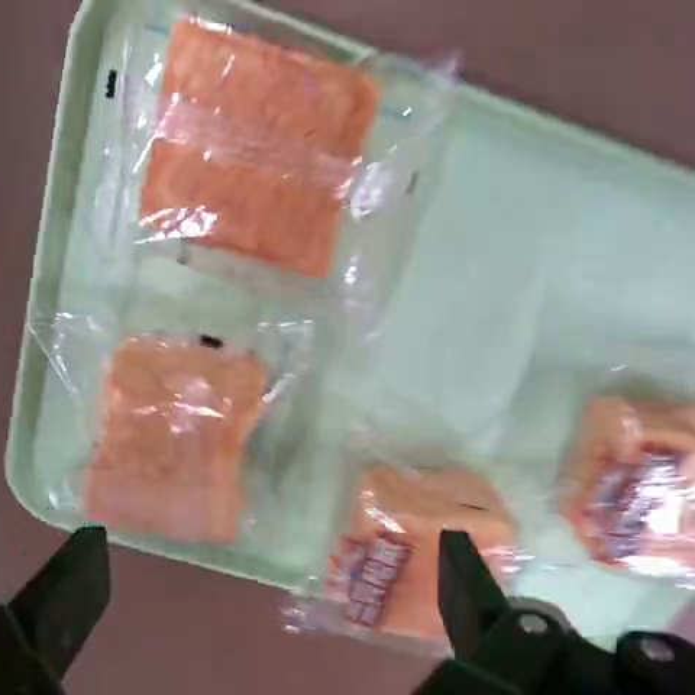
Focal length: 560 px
Distance of the smooth matt mint-green plastic tray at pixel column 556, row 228 from the lens? A rough figure will do.
Close to 248 mm.

What left/right and up/down correction puts the smooth matt mint-green plastic tray dead ahead of the jaws? A rough figure will do.
I'd say 117 mm to the right and 95 mm up.

